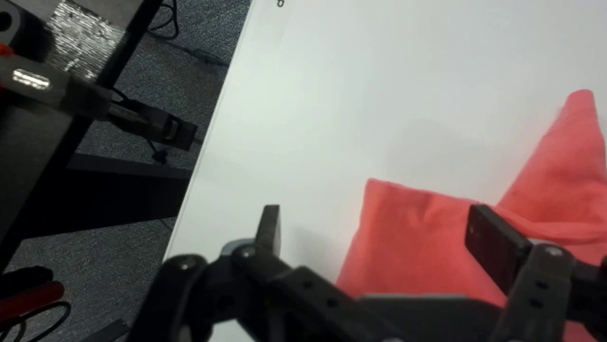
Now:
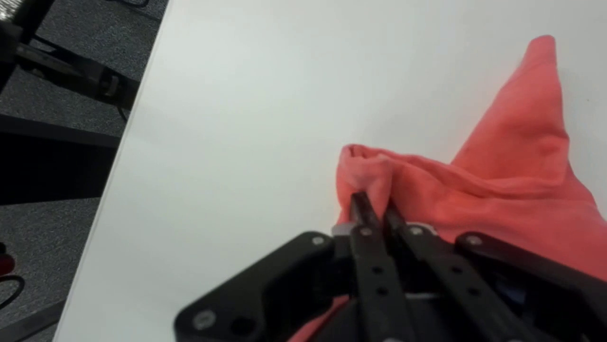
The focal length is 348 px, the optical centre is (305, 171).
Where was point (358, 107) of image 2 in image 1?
[402, 150]
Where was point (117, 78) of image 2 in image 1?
[176, 122]
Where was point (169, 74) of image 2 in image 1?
[231, 123]
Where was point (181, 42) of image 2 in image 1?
[242, 95]
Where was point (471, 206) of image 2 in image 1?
hidden
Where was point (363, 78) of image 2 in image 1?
[406, 124]
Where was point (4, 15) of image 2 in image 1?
[90, 75]
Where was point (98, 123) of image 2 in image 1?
[124, 147]
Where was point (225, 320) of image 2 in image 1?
on the gripper
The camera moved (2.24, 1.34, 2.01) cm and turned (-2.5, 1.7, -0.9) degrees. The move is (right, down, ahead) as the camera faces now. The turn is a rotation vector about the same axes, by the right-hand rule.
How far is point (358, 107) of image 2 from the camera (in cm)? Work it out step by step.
Same point in image 1: (402, 150)
Lens distortion: small
Without the rotation = (402, 150) rotated by (2.5, -1.7, 0.9) degrees = (392, 136)
Parallax in x = 392 − 358 = 34 px
Pixels from centre = 392 − 305 = 87 px
Depth = (focal length × move right − pixels from centre × move ahead) ÷ parallax = (348 × 2.24 − 87 × 2.01) ÷ 34 = (779.52 − 174.87) ÷ 34 = 604.65 ÷ 34 = 17.8 cm
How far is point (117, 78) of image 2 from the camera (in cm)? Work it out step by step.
Same point in image 1: (176, 122)
Lens distortion: small
Without the rotation = (176, 122) rotated by (2.5, -1.7, 0.9) degrees = (164, 104)
Parallax in x = 164 − 117 = 47 px
Pixels from centre = 164 − 305 = -141 px
Depth = (focal length × move right − pixels from centre × move ahead) ÷ parallax = (348 × 2.24 − (-141) × 2.01) ÷ 47 = (779.52 − (-283.41)) ÷ 47 = 1062.93 ÷ 47 = 22.6 cm
